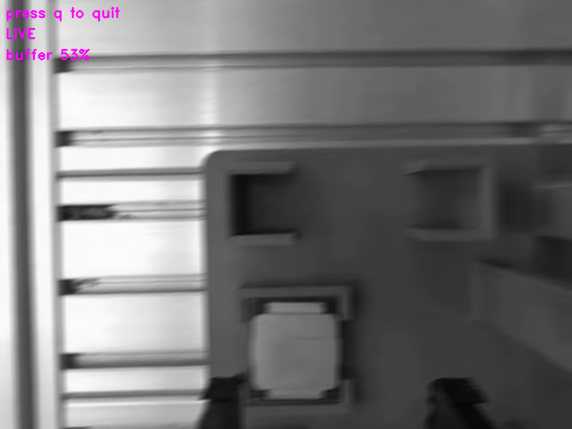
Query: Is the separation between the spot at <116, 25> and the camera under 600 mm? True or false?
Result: True.
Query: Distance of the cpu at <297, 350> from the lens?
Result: About 274 mm from the camera.
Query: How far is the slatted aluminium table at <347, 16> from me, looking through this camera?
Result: It's about 288 mm away.
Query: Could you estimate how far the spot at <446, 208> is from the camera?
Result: I'd estimate 285 mm.
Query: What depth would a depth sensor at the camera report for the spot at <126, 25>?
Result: It's 289 mm away.
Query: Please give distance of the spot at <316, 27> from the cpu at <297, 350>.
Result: roughly 169 mm
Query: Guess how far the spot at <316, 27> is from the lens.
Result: It's about 289 mm away.
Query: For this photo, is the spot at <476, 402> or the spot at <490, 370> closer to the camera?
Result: That would be the spot at <476, 402>.
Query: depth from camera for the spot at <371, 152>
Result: 284 mm, roughly.
